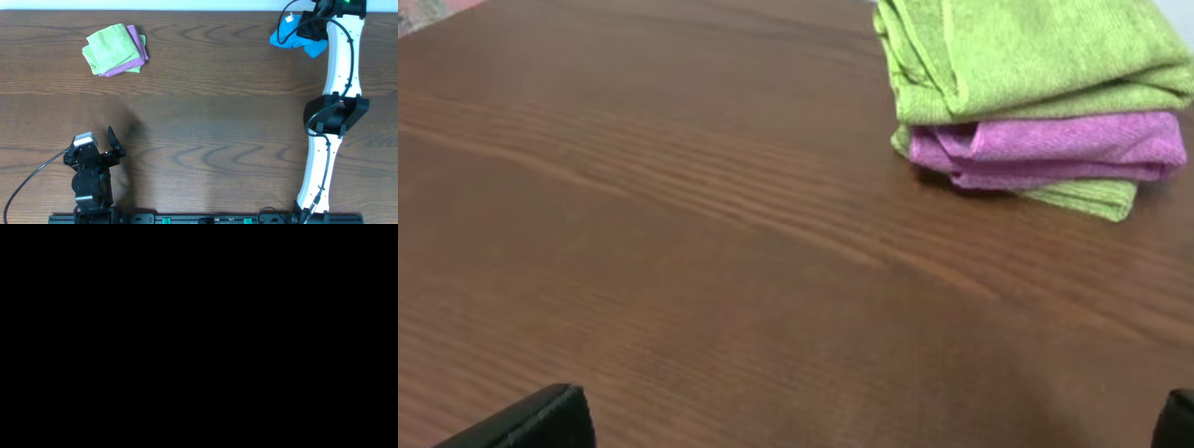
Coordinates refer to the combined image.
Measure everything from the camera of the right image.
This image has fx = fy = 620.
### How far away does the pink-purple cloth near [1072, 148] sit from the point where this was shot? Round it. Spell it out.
thirty-one centimetres

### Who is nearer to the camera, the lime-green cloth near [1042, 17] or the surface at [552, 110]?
the lime-green cloth near [1042, 17]

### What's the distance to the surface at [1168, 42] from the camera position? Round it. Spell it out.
twenty-nine centimetres

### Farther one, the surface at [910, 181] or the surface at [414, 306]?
the surface at [910, 181]

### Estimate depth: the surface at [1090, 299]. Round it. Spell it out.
thirty-one centimetres

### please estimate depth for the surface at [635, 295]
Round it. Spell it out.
thirty-two centimetres

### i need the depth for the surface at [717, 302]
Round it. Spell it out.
thirty-two centimetres

